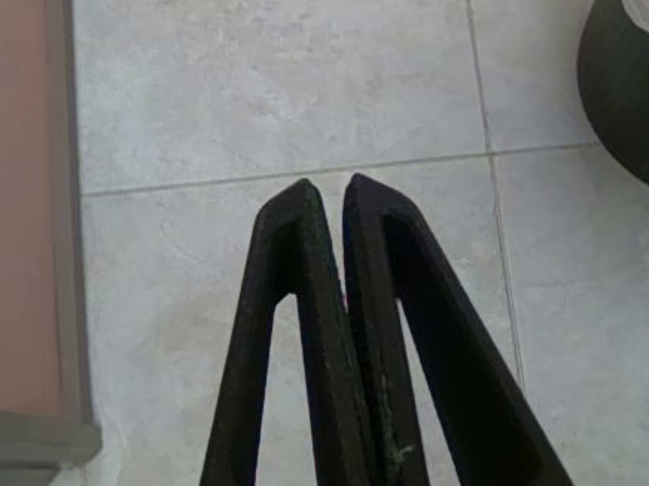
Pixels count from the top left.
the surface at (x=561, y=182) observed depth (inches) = 28.0
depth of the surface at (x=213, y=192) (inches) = 28.2
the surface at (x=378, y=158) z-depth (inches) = 28.5
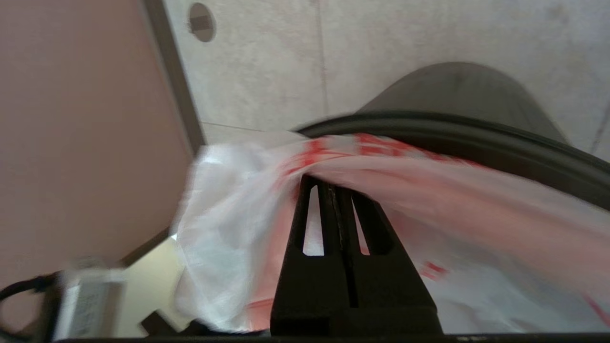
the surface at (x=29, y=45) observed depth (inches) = 15.6
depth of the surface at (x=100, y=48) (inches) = 18.3
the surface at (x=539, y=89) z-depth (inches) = 11.8
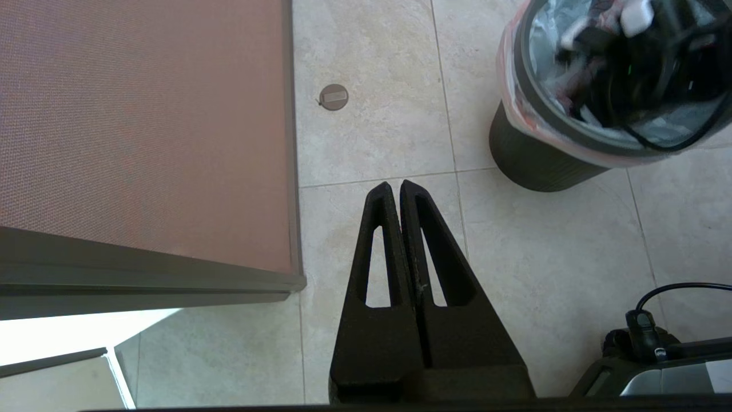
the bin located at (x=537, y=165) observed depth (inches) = 22.7
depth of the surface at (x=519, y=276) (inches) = 25.7
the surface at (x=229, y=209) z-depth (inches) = 16.4
